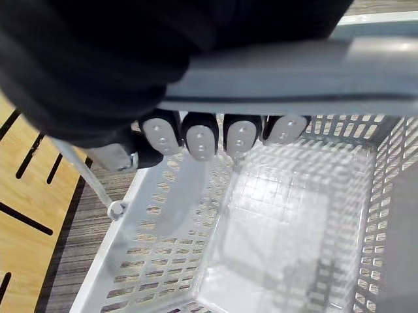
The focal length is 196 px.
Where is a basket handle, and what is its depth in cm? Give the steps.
Pixel: (294, 77)
Endpoints: (287, 44), (287, 113)
Size in the image = 113 − 44 = 69 px
Actual size ≈ 1.9 cm
Distance = focal length × actual size / size in the image = 196 × 1.9 / 69 = 5.4 cm
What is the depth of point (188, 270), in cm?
29.9
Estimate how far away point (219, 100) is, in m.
0.065
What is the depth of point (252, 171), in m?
0.363
